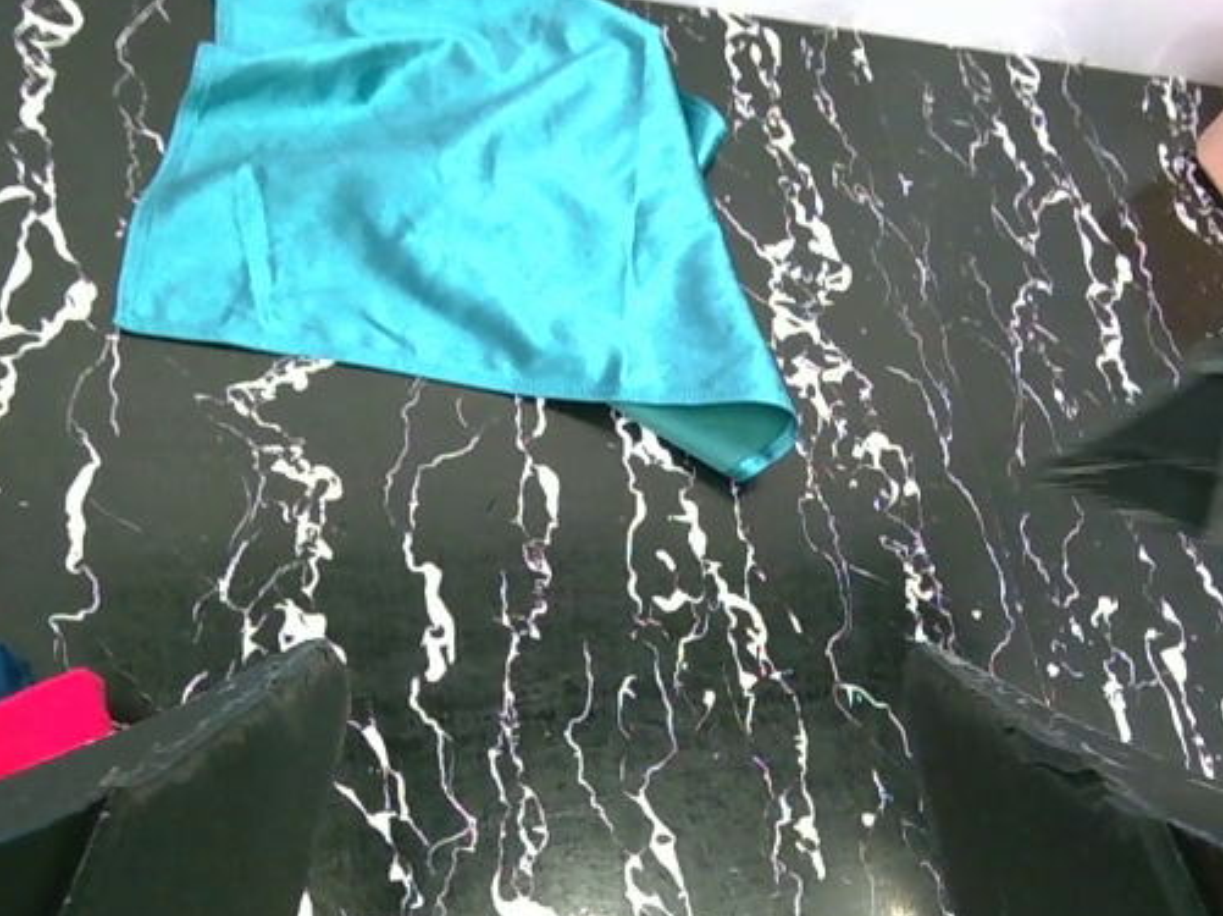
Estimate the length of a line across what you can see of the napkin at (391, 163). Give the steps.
Actual size ≈ 28.3 cm
Endpoints: (180, 112), (725, 245)
Apparent size = √((725 − 180)² + (245 − 112)²) = 561 px
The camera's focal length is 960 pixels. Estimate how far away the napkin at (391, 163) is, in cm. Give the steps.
Distance from the camera = focal length × actual size ÷ apparent size = 960 × 28.3 ÷ 561 = 48.4 cm
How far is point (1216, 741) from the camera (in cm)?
49.7
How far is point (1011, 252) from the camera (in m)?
0.596
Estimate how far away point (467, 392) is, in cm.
45.6
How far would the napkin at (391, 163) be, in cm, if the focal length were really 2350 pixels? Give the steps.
Distance from the camera = focal length × actual size ÷ apparent size = 2350 × 28.3 ÷ 561 = 118.5 cm
